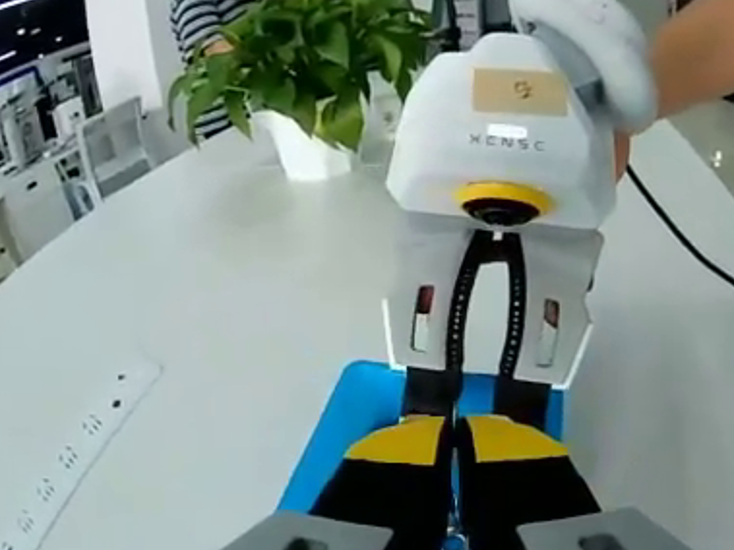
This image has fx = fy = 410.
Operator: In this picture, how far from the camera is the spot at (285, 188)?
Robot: 0.629 meters
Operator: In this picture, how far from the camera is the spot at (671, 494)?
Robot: 0.159 meters
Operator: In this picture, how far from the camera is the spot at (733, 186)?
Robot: 1.772 meters
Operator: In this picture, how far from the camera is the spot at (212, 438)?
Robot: 0.269 meters
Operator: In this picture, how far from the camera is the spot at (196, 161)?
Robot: 0.898 meters
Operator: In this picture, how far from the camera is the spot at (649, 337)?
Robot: 0.254 meters
